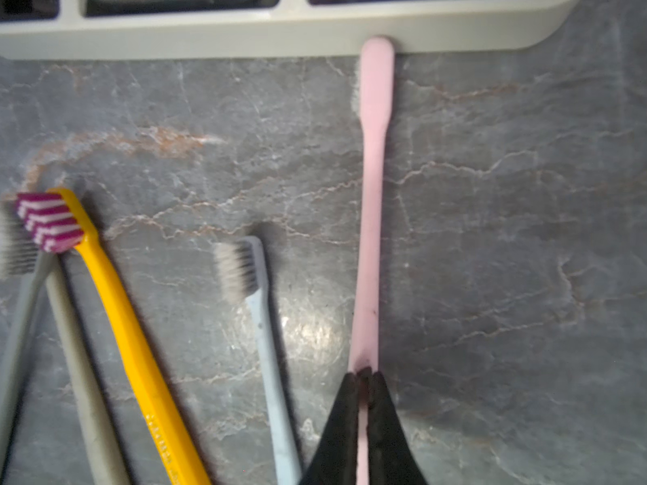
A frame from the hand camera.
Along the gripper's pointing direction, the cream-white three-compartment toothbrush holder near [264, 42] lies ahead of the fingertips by 3.9cm.
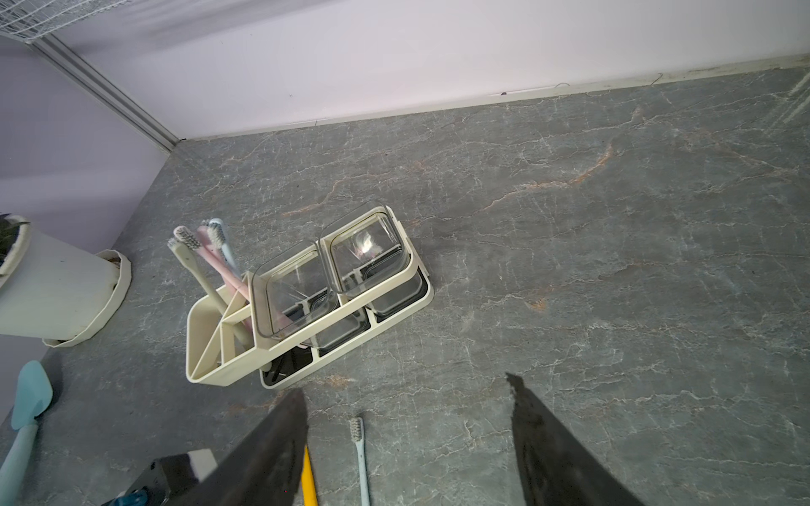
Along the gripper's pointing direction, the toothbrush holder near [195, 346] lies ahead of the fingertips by 13.9cm.
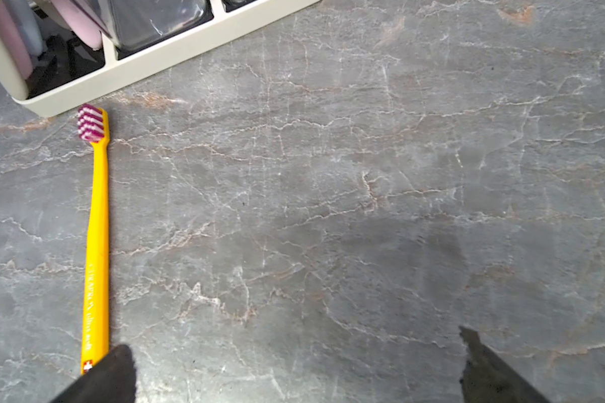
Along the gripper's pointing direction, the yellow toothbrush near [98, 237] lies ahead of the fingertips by 10.1cm.
